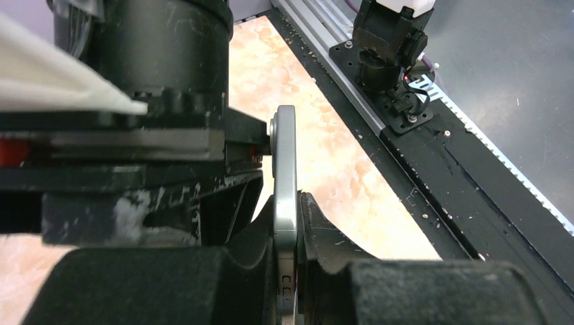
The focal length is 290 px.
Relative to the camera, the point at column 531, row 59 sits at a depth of 19 inches.
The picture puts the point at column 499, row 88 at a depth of 18 inches.
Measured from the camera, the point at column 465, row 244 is 14 inches away.
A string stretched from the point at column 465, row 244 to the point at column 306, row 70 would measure 14 inches.
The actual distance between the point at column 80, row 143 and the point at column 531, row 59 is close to 26 inches.
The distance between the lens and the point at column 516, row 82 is 19 inches.
